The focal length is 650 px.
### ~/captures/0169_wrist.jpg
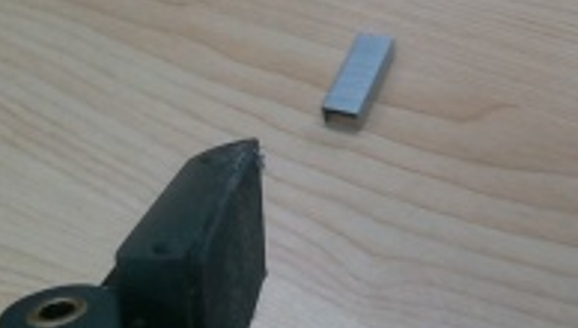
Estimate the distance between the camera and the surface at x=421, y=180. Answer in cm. 18.7
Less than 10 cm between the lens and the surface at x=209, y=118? no
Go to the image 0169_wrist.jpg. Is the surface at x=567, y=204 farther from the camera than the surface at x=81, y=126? no
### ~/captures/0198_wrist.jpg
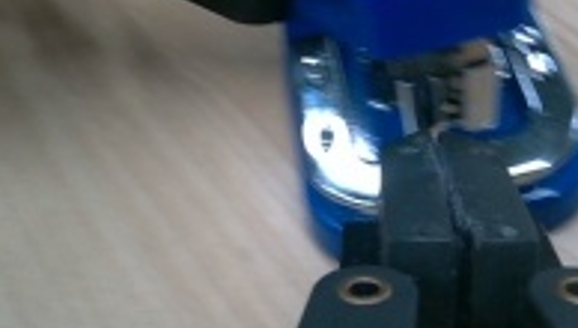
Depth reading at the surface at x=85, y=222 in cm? 14.7
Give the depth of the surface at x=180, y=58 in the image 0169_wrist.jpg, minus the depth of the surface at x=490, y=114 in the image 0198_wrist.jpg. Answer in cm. 14.3
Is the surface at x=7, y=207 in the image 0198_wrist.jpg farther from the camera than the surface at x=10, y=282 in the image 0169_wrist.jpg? no
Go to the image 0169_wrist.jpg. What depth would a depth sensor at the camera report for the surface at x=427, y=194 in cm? 18.3
